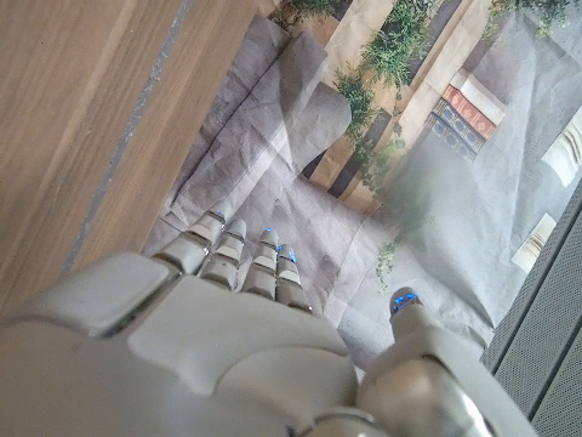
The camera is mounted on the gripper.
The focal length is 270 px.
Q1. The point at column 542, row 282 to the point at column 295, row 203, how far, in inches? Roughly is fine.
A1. About 56 inches.

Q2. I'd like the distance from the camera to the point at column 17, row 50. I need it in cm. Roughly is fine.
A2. Somewhere near 14 centimeters.

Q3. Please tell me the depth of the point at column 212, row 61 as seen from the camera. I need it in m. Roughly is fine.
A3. It's about 0.43 meters away.

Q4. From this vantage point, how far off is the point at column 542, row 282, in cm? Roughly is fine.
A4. Estimated at 133 centimeters.

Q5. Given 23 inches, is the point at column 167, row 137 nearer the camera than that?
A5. yes

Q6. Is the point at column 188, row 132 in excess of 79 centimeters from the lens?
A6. no

